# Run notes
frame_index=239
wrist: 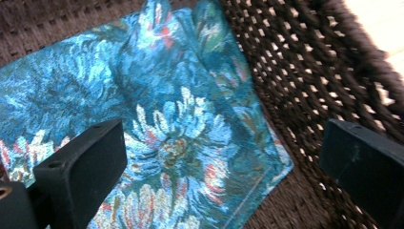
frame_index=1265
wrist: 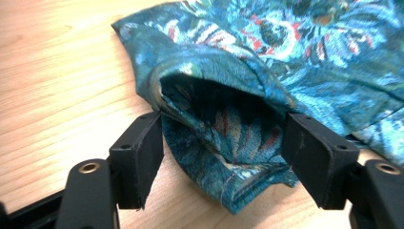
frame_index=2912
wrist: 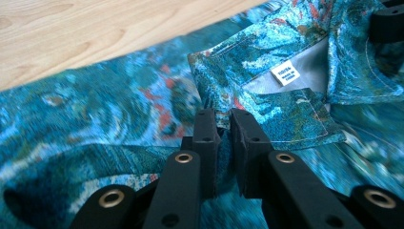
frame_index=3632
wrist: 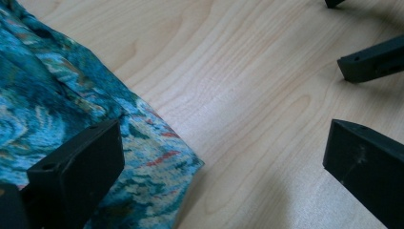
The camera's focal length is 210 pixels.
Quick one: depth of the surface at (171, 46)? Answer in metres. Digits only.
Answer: 0.167
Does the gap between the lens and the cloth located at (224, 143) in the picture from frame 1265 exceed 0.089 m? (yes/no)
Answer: yes
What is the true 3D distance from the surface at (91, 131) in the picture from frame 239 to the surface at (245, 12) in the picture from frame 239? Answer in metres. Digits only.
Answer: 0.158
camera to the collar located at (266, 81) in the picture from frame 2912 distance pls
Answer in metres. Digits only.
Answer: 0.133
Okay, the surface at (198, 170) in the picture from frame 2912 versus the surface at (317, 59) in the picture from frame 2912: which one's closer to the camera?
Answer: surface at (198, 170) in the picture from frame 2912
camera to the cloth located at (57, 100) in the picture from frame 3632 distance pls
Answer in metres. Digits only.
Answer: 0.113
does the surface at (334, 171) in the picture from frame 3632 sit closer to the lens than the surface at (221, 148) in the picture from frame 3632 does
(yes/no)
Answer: yes
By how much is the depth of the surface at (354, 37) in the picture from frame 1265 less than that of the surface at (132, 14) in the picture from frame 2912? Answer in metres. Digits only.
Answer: 0.037
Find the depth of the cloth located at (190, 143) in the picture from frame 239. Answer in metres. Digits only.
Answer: 0.170
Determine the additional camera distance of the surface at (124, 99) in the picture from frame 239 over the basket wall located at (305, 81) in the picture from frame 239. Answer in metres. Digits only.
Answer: 0.040
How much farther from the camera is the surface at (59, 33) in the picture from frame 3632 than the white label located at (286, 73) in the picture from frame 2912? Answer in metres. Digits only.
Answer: 0.025
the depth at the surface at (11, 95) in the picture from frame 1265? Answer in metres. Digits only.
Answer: 0.154
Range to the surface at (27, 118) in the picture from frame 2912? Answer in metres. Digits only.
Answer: 0.138
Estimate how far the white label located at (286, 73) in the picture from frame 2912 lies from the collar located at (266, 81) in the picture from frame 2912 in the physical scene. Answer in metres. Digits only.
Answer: 0.013
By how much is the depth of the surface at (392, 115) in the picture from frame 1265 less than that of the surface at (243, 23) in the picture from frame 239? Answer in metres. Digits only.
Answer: 0.053
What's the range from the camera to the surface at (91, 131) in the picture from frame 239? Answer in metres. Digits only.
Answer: 0.077
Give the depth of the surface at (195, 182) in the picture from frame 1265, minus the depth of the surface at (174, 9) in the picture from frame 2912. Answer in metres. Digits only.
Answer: -0.099
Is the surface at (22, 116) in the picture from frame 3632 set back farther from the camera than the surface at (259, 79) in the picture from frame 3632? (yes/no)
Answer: no
